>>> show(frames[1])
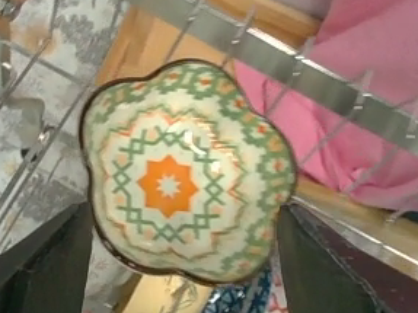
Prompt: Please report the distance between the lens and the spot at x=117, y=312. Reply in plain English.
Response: Somewhere near 48.1 centimeters.

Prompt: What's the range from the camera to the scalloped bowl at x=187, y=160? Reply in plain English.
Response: Looks like 22.4 centimeters.

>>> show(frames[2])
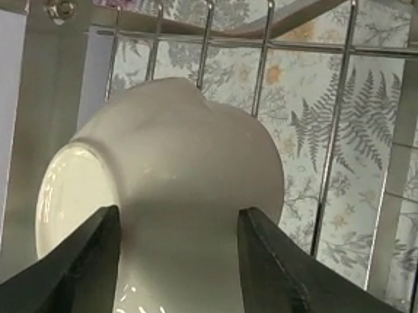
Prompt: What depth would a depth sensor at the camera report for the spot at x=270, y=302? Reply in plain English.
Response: 9.4 centimeters from the camera.

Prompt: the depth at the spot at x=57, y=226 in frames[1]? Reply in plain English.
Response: Approximately 11.5 centimeters.

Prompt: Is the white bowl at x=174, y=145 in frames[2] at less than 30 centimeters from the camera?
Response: yep

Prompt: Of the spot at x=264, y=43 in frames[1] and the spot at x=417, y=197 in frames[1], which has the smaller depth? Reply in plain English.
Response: The spot at x=264, y=43 in frames[1] is closest.

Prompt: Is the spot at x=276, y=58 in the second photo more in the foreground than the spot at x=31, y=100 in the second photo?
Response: nope

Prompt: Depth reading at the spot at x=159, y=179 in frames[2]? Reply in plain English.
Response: About 15.3 centimeters.

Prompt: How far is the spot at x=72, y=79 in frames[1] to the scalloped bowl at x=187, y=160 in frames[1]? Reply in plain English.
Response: Roughly 44.1 centimeters in a straight line.

